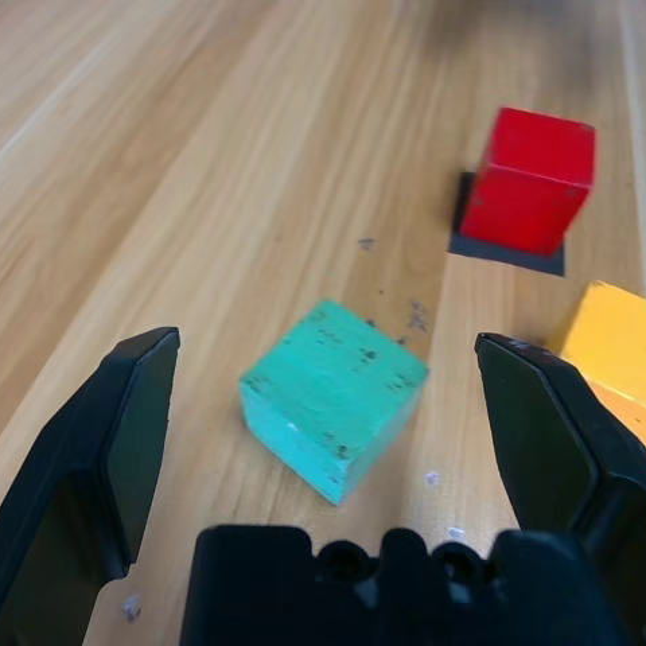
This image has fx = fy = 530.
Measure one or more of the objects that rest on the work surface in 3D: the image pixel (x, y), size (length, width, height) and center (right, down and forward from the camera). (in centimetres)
- green cube: [334, 392], [4.2, 4.2, 4.1], [0.3, 2.8, 16.9] cm

